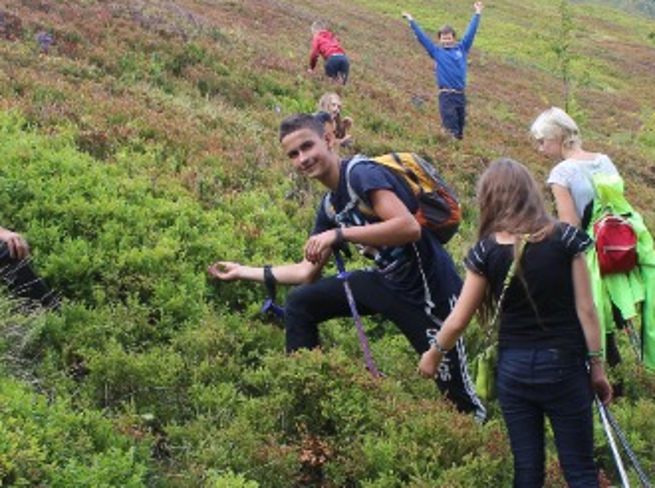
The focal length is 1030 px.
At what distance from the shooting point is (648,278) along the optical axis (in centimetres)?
740

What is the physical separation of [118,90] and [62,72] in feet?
2.33

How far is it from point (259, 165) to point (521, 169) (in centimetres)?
615

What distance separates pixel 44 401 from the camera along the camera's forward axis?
5368mm

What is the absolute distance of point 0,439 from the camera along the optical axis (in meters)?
4.44

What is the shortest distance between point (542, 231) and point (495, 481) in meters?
1.63

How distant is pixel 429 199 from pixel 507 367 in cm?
139

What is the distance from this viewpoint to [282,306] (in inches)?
311

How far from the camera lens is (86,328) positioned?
6.83 metres

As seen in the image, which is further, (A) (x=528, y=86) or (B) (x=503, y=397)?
(A) (x=528, y=86)

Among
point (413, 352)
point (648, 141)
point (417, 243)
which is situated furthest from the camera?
point (648, 141)

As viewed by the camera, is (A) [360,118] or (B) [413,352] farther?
(A) [360,118]

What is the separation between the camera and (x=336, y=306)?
6712mm

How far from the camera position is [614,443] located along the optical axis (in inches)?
227

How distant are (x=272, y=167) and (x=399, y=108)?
762 centimetres

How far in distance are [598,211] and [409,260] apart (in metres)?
1.93

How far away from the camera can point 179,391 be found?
648cm

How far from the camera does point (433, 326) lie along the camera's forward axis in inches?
254

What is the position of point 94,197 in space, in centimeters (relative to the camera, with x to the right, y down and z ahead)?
(-193, -39, 864)

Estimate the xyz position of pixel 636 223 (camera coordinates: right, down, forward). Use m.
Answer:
(2.26, -0.15, 7.48)

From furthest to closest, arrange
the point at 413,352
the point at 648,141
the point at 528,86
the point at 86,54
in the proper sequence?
the point at 528,86
the point at 648,141
the point at 86,54
the point at 413,352

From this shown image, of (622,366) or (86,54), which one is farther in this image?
(86,54)

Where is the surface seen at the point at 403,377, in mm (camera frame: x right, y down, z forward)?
(534, 931, 7141)
